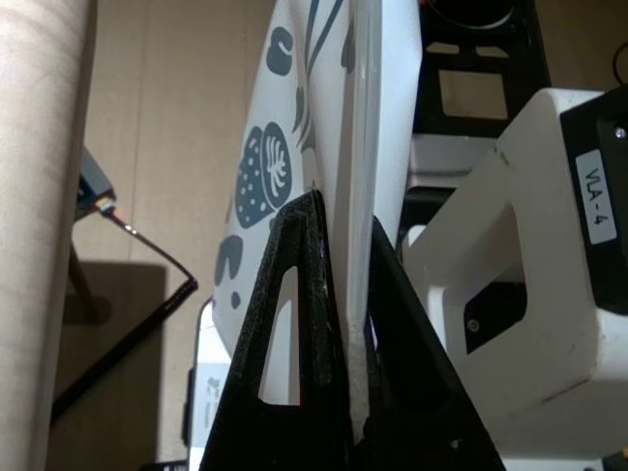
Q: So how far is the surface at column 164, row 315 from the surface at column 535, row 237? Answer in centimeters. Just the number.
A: 80.9
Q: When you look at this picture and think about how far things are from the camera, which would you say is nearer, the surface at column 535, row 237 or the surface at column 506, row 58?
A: surface at column 535, row 237
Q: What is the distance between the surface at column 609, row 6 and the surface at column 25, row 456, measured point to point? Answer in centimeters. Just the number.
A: 165.1
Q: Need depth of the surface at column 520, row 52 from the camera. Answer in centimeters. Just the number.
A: 61.1
